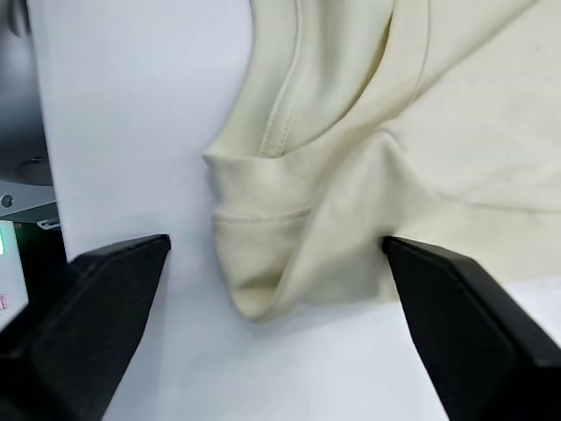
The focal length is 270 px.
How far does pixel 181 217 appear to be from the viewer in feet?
0.319

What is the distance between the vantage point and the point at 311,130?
0.096m

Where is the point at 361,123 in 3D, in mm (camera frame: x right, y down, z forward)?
(30, -38, 99)

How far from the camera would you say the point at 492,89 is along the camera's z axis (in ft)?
0.372

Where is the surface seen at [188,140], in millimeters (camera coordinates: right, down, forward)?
(-33, -31, 98)

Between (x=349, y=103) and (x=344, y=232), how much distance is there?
4.8 cm

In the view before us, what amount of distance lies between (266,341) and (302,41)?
113 mm

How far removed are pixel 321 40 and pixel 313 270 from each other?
8.6 cm

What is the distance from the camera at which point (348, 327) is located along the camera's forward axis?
0.327 feet

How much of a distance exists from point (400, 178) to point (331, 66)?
0.049 m

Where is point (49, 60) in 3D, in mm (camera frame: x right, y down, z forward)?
(-79, -56, 89)

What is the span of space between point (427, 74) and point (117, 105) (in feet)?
0.391

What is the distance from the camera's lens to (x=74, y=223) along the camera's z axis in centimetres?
9.4

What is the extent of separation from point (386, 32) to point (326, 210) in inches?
2.97

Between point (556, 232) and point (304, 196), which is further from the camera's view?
point (556, 232)

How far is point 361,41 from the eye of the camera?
10.0 cm

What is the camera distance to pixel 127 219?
0.096 metres

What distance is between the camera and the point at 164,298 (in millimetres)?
97

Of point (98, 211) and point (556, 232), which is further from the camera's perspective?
point (556, 232)

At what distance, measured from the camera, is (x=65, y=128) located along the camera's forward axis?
9.2 cm
